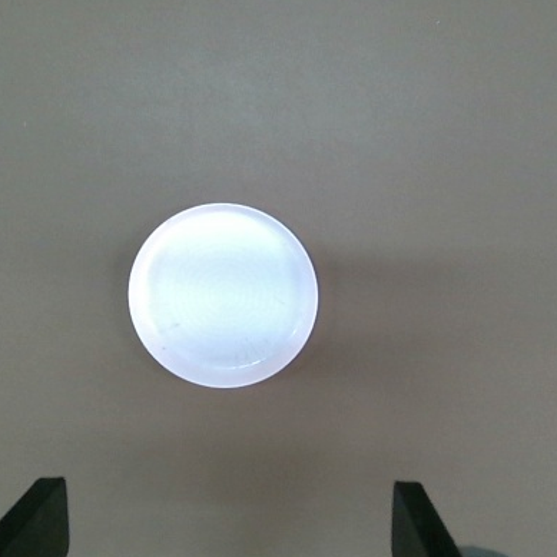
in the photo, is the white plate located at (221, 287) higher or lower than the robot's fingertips The white plate located at (221, 287) is higher in the photo.
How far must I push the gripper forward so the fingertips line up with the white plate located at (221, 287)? Approx. 15.6 in.
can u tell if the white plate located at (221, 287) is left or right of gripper Easy: left.
